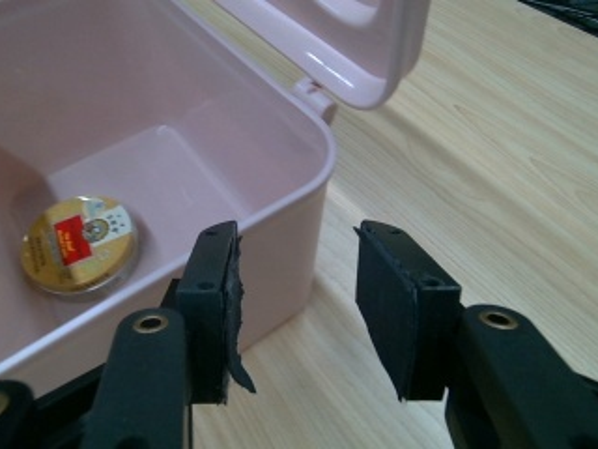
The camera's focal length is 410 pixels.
> Which is further off, the point at x=400, y=161 or the point at x=247, y=266?
Options: the point at x=400, y=161 | the point at x=247, y=266
the point at x=400, y=161
> Is the point at x=462, y=274 nearer than 0.17 m to the camera or not?
Options: Yes | No
No
> How far is the point at x=507, y=32 located from the point at x=400, y=161?
Options: 0.218 m | 0.421 m
0.218 m
> Report the depth value at the point at x=524, y=244.
Options: 0.066 m | 0.283 m | 0.108 m | 0.175 m
0.283 m
> How far does the point at x=225, y=124 lie from the point of view of this shot?
Options: 0.123 m | 0.253 m
0.253 m
